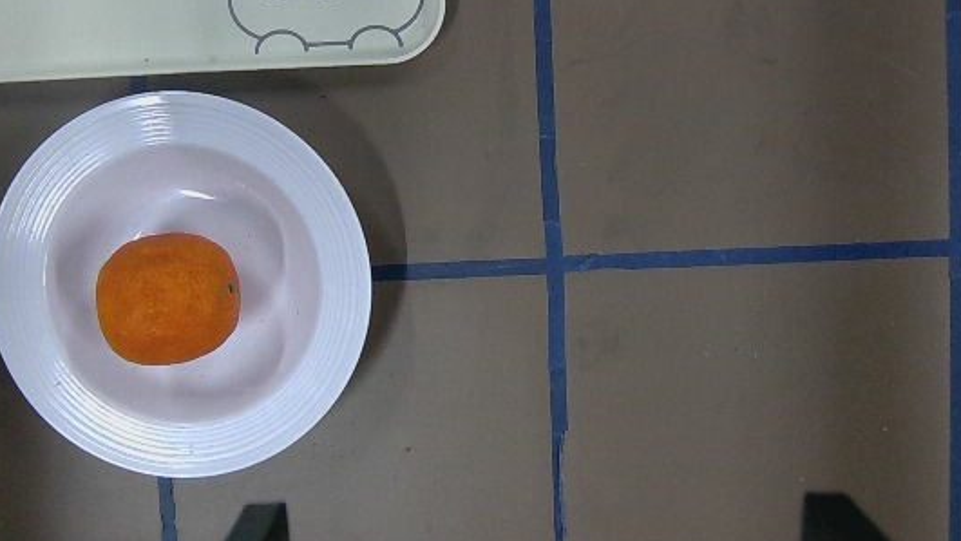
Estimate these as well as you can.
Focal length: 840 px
Input: If you read the photo like a line of English text, does the orange seen at <167, 286> come after or before the middle?
Output: before
Input: Would the orange seen at <167, 286> mostly fit inside a crop of the image's left half?
Output: yes
Input: Where would you grab the white round plate seen at <154, 163>, its left or right side, to pull it in toward the middle of the image?
Output: right
Input: Would you need to add to the white round plate seen at <154, 163>'s x-coordinate to reach the centre's x?
Output: yes
